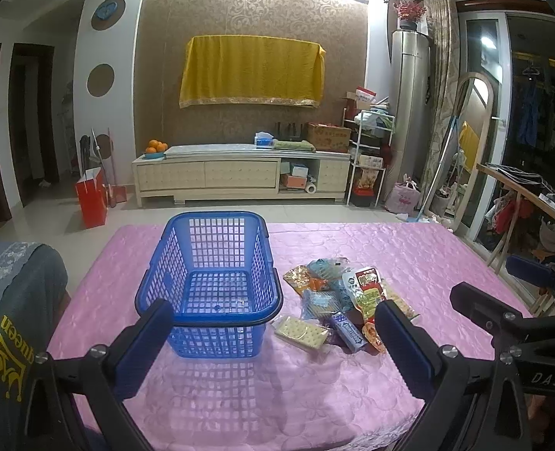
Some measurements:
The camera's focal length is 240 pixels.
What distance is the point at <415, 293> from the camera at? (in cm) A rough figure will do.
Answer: 45
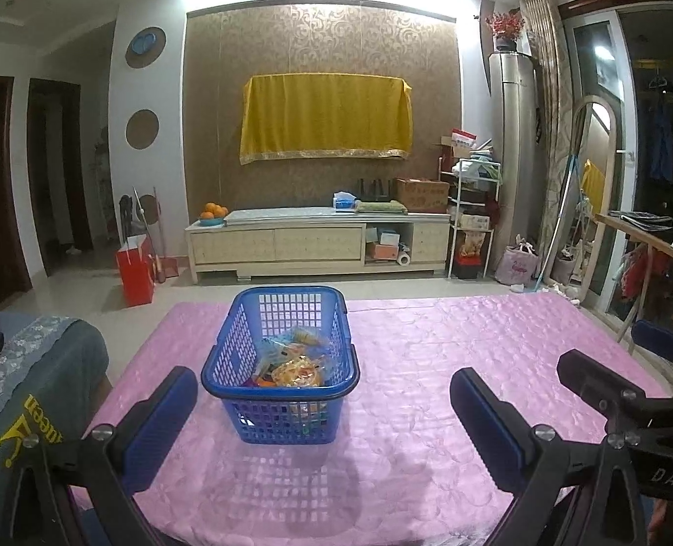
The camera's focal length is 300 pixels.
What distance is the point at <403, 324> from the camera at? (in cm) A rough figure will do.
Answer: 64
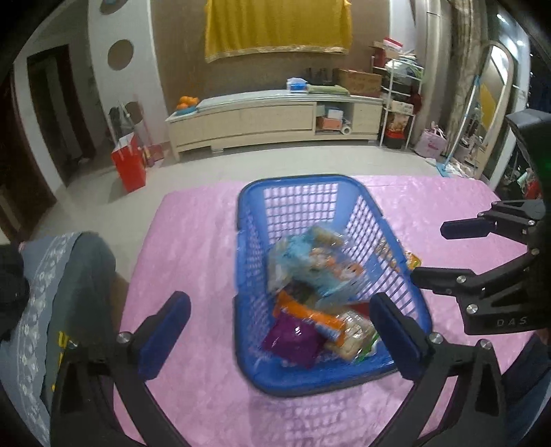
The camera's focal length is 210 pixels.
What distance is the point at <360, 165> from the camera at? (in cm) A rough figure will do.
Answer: 136
